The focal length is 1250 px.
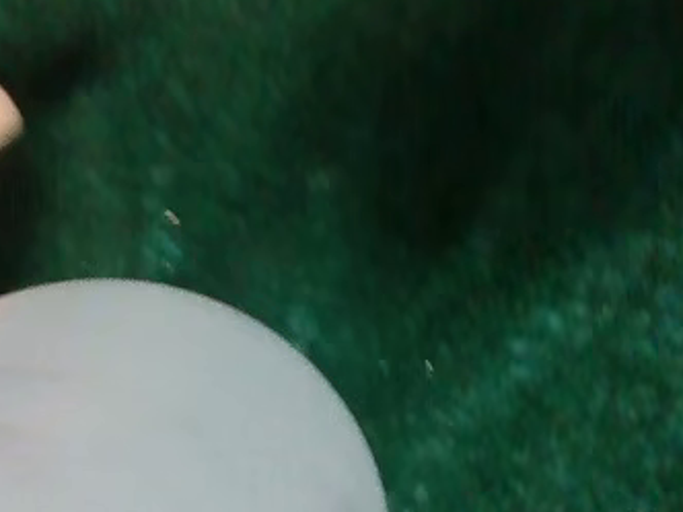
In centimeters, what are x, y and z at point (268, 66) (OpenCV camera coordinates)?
(-1.5, -3.9, 26.3)

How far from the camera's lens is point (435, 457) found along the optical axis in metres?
0.278

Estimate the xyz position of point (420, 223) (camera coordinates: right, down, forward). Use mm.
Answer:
(17, -7, 268)

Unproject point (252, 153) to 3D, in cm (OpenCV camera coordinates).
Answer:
(-1.9, -2.2, 26.6)

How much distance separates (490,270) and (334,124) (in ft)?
0.151

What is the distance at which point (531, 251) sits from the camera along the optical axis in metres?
0.269

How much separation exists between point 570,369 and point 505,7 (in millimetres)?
79

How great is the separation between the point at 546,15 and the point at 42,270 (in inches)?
4.68

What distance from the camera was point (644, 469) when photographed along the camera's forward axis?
278mm

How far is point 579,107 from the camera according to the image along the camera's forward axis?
26.4 centimetres

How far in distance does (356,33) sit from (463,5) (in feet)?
0.074

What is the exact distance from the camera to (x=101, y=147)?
26.5 centimetres

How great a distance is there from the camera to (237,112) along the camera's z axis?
10.40 inches

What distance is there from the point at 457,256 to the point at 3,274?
98 millimetres

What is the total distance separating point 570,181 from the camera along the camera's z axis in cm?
26.7

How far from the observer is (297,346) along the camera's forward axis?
0.273 m

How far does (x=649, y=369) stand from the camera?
27.4 cm
